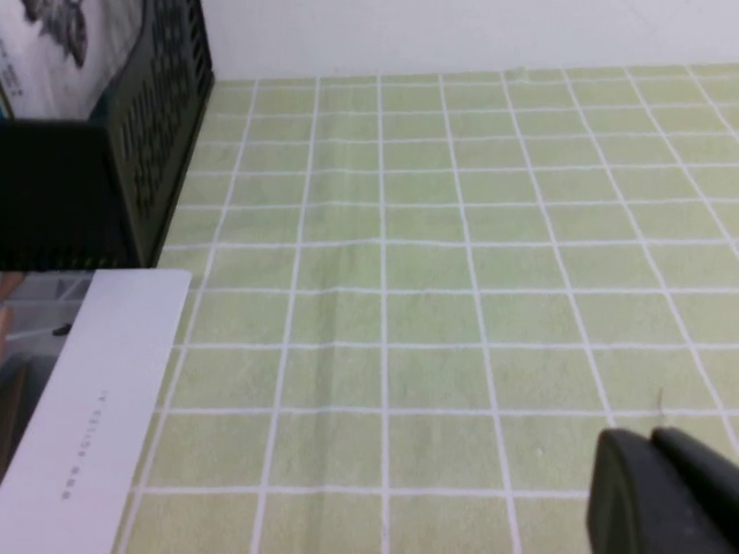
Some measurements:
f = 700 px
measured depth of the surface at (x=642, y=312): 340 millimeters
farther one between the surface at (x=98, y=469) and the surface at (x=316, y=247): the surface at (x=316, y=247)
range the surface at (x=642, y=312) to the surface at (x=98, y=469): 254 millimeters
3D distance between the surface at (x=471, y=223) and the surface at (x=382, y=479): 174 millimeters
the surface at (x=679, y=533) distance from the surface at (x=316, y=247): 306 millimeters
closer: the surface at (x=382, y=479) or the surface at (x=679, y=533): the surface at (x=679, y=533)
larger camera distance the surface at (x=597, y=332) or the surface at (x=471, y=223): the surface at (x=471, y=223)
